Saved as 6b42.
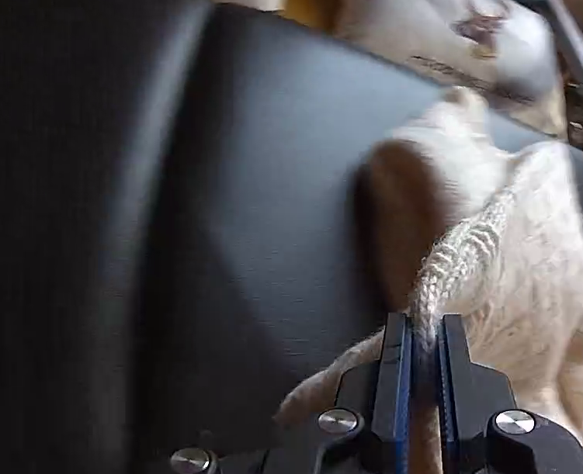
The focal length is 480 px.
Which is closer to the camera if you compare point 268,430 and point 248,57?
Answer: Point 268,430
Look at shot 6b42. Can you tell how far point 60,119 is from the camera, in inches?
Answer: 12.3 in
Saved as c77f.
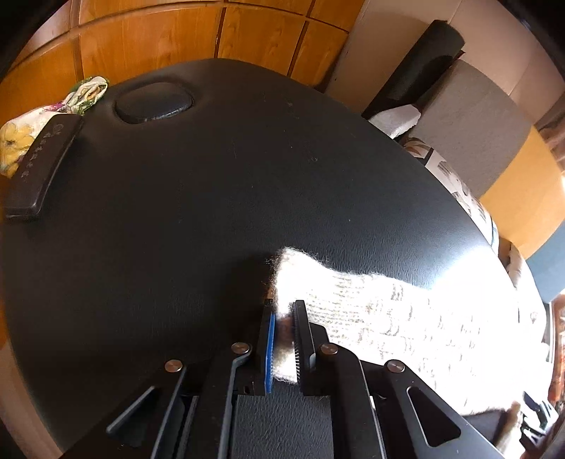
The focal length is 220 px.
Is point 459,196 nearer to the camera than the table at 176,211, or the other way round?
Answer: The table at 176,211
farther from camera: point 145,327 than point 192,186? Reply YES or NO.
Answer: NO
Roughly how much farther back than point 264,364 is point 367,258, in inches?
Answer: 5.1 in
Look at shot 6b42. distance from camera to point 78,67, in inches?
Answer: 13.3 in
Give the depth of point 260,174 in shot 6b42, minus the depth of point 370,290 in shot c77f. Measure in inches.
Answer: 7.3 in
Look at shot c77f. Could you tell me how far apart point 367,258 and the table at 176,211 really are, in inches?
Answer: 7.3 in
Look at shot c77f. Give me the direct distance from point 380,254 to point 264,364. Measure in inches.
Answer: 7.1 in
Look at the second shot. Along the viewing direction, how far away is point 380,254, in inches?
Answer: 8.3 in
